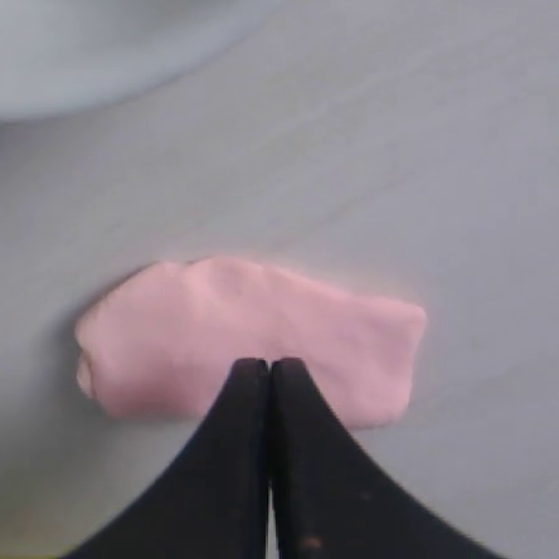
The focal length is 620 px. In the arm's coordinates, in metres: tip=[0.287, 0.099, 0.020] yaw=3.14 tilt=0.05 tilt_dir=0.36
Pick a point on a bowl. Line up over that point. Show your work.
Bowl: at (50, 30)
Where the gripper would land: (274, 333)
Offset right in the picture ~ -0.041 m
Offset up in the picture ~ 0.068 m
Picture right, in the arm's axes = (cos(yaw), sin(yaw)) = (cos(3.14), sin(3.14)) = (-1.000, 0.002)
Picture up, in the arm's axes = (-sin(yaw), cos(yaw)) = (-0.002, -1.000)
Move = offset right * picture right + offset up * picture up = -0.041 * (-1.000, 0.002) + 0.068 * (-0.002, -1.000) = (0.041, -0.068) m
Target = tip + move = (0.287, 0.099) + (0.041, -0.068) = (0.328, 0.031) m
Distance to move = sqrt(0.041**2 + (-0.068)**2) = 0.079 m
Lined up to begin with (within 0.02 m)? 0.079 >= 0.02, so no
